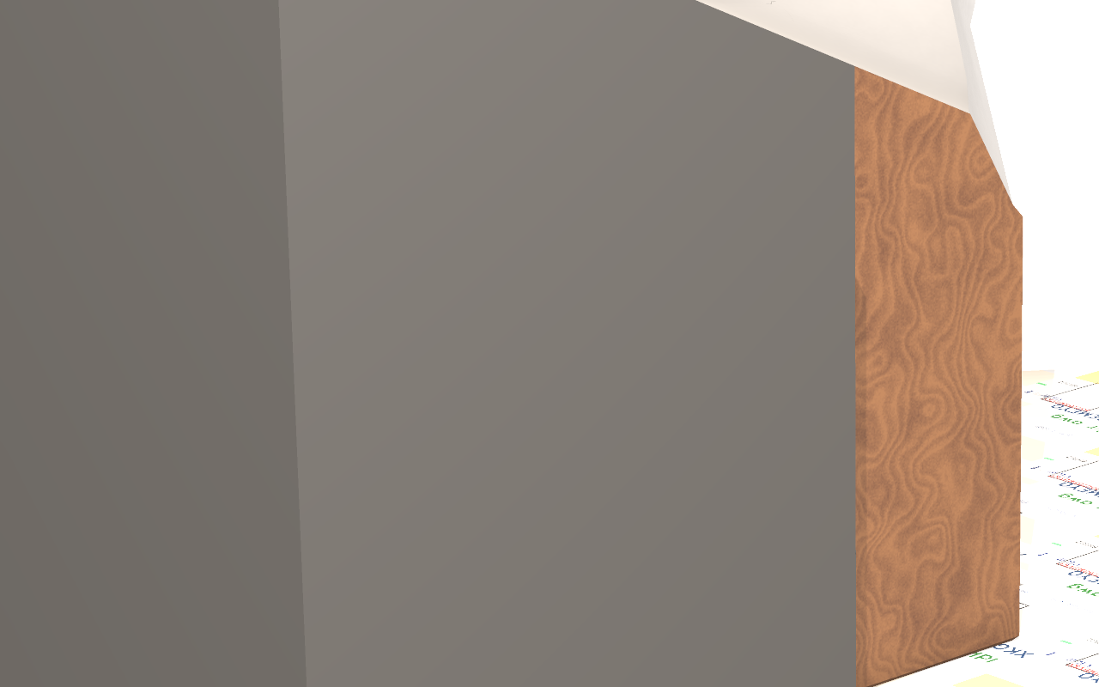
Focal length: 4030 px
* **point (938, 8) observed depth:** 0.6 meters
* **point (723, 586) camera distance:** 2.4 meters
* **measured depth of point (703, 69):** 2.3 meters
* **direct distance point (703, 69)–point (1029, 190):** 1.8 meters
